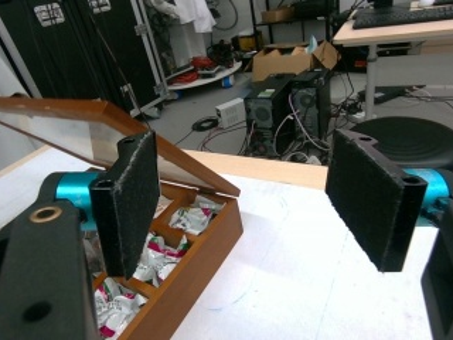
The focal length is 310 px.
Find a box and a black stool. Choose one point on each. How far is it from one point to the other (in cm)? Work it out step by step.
Box: pixel (285, 58), depth ~ 244.0 cm
Black stool: pixel (418, 143), depth ~ 82.9 cm
Gap across the image ~ 81.0 cm
Depth gap = 244.0 - 82.9 = 161.1 cm
Distance = sqrt(gap across the image**2 + depth gap**2) = sqrt(81.0**2 + 161.1**2) = 180.3 cm
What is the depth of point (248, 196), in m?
0.42
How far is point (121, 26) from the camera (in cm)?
239.7
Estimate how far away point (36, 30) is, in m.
1.76
